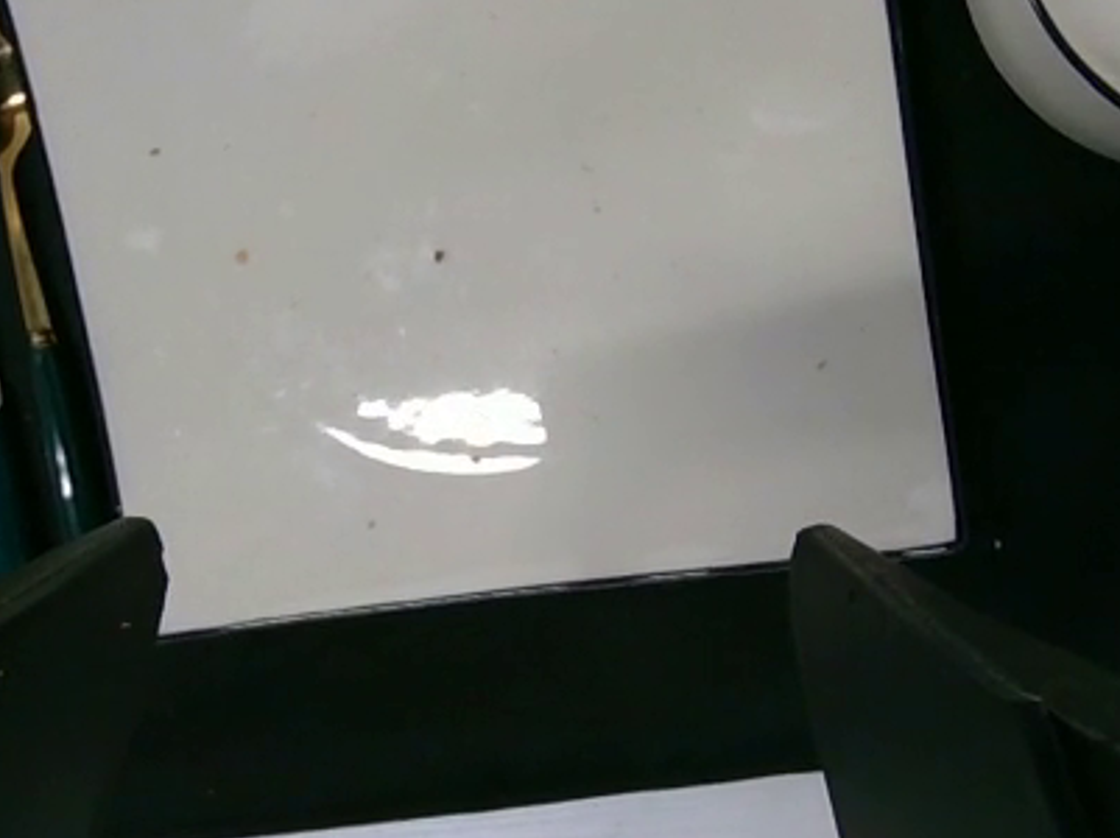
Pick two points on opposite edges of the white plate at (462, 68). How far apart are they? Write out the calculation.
Physical size ≈ 20.9 cm
Edges: (65, 220), (898, 106)
Size in the image = √((898 - 65)² + (220 - 106)²) = 841 px
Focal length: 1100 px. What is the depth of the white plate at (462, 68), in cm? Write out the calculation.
Depth = focal length · physical size / size in the image = 1100 · 20.9 / 841 = 27.3 cm
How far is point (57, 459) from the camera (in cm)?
30.5
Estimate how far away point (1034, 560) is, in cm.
26.0
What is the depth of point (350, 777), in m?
0.31
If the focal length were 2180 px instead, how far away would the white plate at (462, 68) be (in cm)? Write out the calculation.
Depth = focal length · physical size / size in the image = 2180 · 20.9 / 841 = 54.2 cm
